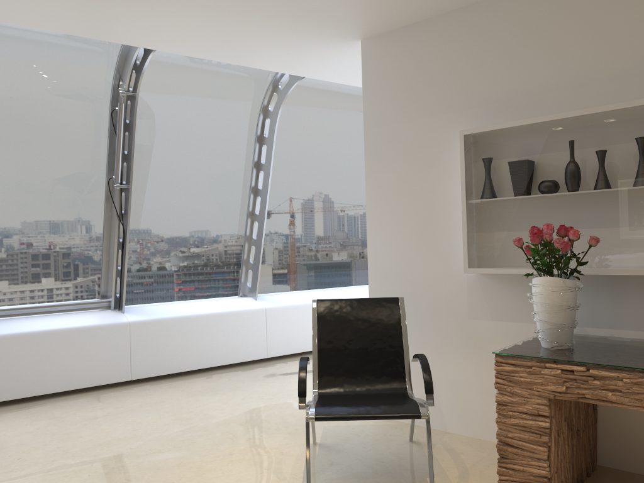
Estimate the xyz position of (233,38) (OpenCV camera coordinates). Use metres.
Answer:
(-0.67, -1.53, 4.19)

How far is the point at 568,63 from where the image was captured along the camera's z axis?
10.9ft

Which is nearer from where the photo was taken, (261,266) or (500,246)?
(500,246)

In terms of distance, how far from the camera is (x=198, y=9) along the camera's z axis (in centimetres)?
367

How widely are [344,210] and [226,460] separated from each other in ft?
14.3

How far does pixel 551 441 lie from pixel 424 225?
5.66 feet

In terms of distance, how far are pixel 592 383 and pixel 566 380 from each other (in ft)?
0.39

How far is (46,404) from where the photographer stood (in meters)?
4.92

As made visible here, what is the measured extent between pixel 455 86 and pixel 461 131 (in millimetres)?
408

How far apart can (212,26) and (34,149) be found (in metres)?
2.27

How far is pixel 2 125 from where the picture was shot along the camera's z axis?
4908 millimetres

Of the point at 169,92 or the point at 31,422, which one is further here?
the point at 169,92

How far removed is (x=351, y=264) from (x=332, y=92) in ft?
7.83

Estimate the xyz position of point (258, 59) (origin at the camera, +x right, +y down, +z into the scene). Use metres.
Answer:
(-0.53, -1.53, 4.69)

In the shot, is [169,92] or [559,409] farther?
[169,92]

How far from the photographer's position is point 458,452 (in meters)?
3.49

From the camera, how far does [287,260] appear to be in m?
7.05

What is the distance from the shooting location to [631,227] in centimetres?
295

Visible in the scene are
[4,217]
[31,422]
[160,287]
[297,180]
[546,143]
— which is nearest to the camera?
[546,143]

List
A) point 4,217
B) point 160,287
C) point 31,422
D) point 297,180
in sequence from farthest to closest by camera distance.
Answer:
point 297,180, point 160,287, point 4,217, point 31,422

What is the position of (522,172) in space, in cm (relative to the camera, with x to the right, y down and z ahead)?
(120, -41, 334)

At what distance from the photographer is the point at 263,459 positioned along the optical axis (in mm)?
3478

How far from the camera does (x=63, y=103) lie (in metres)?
5.14
